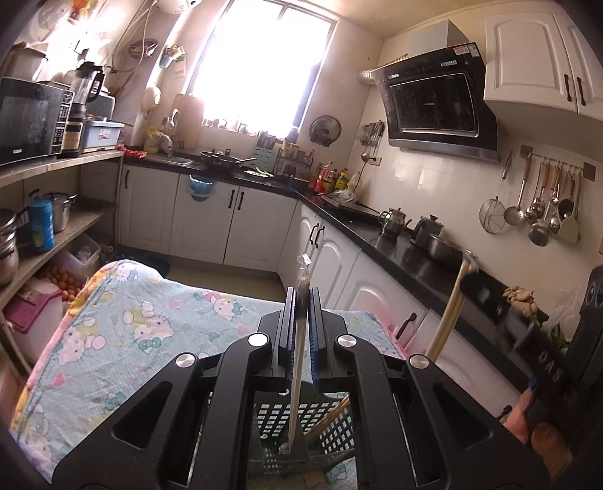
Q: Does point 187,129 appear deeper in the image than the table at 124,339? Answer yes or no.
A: yes
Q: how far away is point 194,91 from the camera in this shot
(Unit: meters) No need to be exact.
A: 1.60 meters
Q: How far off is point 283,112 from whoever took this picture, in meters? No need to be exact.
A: 1.92 meters
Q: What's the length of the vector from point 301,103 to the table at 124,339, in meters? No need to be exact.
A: 2.21 meters
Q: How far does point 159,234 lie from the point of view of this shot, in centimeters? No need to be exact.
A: 138 centimeters
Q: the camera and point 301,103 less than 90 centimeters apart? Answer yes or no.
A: no
